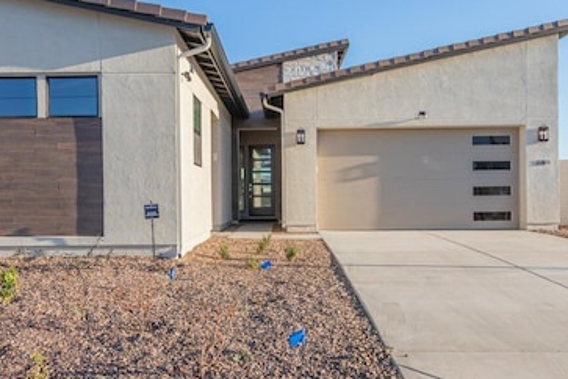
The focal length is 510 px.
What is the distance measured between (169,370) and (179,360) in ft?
0.56

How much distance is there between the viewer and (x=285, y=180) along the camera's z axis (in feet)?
39.4

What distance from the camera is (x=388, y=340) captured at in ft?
14.2

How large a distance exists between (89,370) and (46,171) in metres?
4.83

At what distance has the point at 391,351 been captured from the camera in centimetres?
409

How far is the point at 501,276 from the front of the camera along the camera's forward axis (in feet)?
22.5

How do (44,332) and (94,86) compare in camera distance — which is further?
(94,86)

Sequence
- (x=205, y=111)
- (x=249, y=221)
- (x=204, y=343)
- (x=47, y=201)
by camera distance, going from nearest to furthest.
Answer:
(x=204, y=343) → (x=47, y=201) → (x=205, y=111) → (x=249, y=221)

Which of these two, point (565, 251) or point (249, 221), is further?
point (249, 221)

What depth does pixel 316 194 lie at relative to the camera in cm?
1222

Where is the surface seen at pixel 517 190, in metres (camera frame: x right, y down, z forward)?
(5.61, 0.02, 12.38)

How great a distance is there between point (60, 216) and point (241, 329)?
444 centimetres

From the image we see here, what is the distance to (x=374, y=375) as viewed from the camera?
3629mm

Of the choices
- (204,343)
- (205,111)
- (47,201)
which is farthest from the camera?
(205,111)

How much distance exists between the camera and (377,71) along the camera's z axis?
1184 centimetres

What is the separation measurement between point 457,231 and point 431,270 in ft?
17.6

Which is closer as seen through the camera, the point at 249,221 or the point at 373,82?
the point at 373,82

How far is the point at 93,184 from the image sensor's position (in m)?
7.75

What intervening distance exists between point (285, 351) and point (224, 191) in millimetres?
9671

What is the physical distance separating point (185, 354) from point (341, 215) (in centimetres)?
870

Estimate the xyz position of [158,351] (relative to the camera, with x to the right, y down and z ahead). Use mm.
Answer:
(-993, 1284, 4052)

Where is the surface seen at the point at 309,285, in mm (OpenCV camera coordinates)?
(308, 1179, 6284)

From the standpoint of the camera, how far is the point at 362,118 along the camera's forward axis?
11990mm
